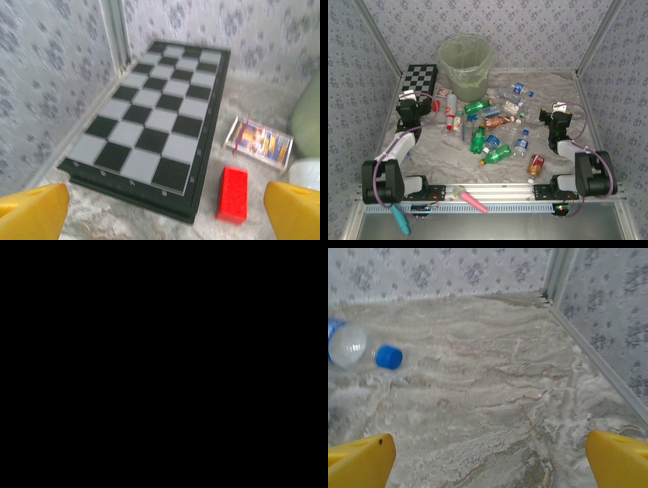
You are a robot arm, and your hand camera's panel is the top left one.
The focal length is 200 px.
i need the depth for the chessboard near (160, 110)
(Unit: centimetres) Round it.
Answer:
About 31 centimetres from the camera.
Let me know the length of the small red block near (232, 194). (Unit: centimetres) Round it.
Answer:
It measures roughly 7 centimetres.
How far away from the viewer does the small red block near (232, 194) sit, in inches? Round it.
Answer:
Approximately 9 inches.
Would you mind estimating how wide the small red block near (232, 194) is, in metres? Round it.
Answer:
It measures about 0.03 metres.
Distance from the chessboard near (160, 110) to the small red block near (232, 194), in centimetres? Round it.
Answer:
My estimate is 16 centimetres.
